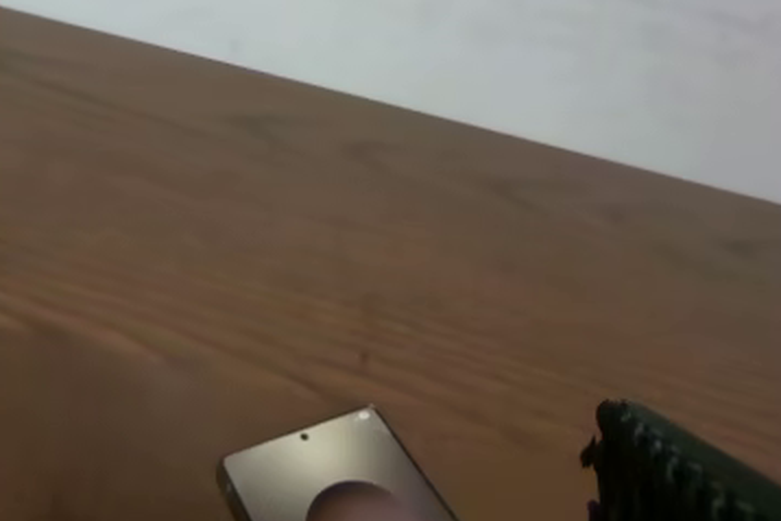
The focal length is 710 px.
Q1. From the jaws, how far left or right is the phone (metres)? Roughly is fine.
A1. 0.02 m to the right

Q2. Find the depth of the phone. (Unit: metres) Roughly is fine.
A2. 0.26 m

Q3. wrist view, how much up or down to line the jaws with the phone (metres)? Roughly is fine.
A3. 0.15 m down

